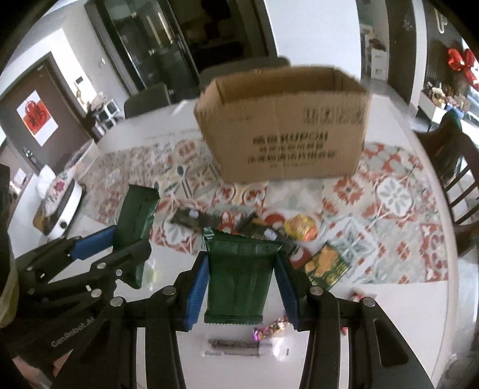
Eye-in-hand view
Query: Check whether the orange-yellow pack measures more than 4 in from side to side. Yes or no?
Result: no
